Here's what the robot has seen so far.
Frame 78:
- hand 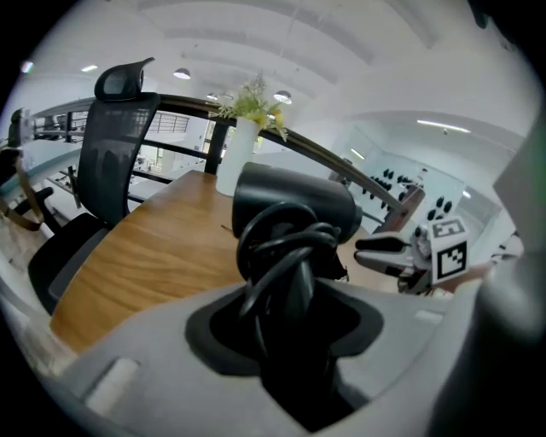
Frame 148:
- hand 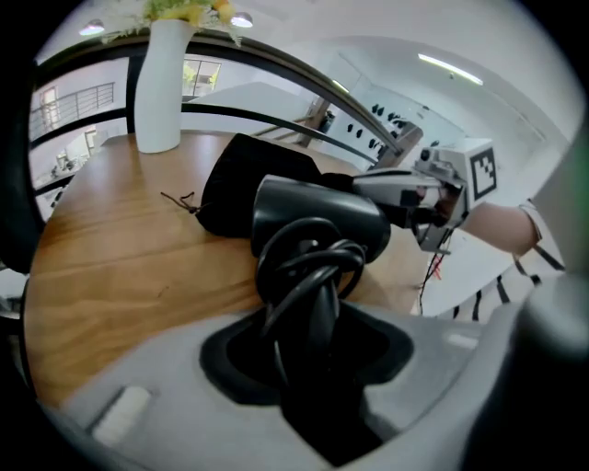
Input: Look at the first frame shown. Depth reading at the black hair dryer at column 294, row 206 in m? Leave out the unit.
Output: 0.10
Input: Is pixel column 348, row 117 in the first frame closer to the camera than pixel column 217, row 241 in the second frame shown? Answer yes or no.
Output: No
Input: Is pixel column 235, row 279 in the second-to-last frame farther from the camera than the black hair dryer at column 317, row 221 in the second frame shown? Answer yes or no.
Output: Yes
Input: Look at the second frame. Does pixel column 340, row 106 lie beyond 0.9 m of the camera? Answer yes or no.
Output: No
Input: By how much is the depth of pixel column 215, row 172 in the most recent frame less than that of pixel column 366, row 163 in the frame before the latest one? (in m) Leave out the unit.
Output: 3.56
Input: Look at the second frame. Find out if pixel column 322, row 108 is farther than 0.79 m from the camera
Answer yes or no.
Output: Yes
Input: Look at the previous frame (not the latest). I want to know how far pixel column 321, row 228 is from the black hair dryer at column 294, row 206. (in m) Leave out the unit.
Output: 0.03
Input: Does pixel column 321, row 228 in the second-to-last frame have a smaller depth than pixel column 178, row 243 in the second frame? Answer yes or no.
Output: Yes
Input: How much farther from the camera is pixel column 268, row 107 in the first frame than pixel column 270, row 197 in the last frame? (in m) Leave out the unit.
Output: 0.20
